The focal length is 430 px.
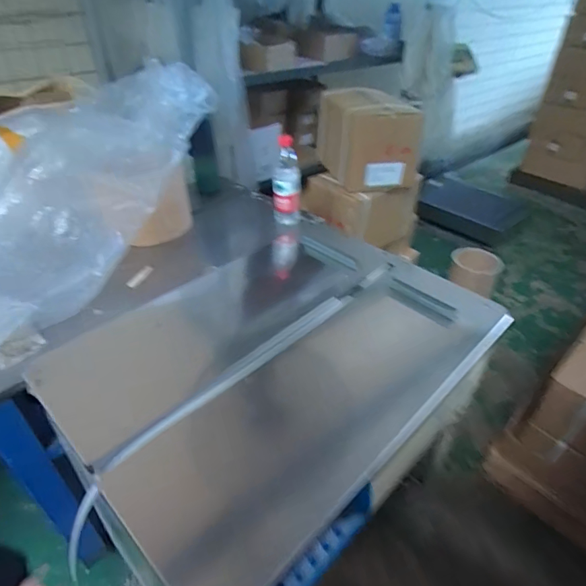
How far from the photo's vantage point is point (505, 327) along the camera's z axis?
2.708 feet

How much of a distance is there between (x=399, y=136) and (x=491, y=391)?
3.527ft

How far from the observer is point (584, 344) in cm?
109.1

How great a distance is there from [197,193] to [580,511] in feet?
4.382

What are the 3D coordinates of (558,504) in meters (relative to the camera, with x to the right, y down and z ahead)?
(0.700, 0.559, 1.134)

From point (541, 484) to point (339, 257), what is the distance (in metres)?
0.831

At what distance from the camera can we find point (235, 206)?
1.300 m

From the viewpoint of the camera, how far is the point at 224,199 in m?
1.297

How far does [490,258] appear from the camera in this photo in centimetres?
190.9

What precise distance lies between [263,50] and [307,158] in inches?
21.74

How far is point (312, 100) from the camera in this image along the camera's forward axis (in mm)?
1700

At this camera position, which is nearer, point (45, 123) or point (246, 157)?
point (45, 123)

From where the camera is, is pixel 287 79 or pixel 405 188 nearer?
pixel 405 188

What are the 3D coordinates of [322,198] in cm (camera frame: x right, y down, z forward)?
(9.6, -30.4, 138.0)

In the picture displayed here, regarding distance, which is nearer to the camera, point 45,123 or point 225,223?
point 45,123

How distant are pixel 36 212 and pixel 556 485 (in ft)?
4.605

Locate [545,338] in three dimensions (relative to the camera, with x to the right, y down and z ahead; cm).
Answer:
(101.4, 18.3, 172.5)

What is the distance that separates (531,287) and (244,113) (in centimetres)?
162.8

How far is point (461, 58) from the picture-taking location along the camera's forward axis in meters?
2.124

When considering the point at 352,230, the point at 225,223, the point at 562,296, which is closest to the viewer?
the point at 225,223

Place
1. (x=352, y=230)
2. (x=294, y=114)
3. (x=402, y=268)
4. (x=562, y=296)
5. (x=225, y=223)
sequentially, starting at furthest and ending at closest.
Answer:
(x=562, y=296) > (x=294, y=114) > (x=352, y=230) > (x=225, y=223) > (x=402, y=268)

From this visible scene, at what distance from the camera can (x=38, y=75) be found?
1.380 m

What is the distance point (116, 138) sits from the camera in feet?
3.416
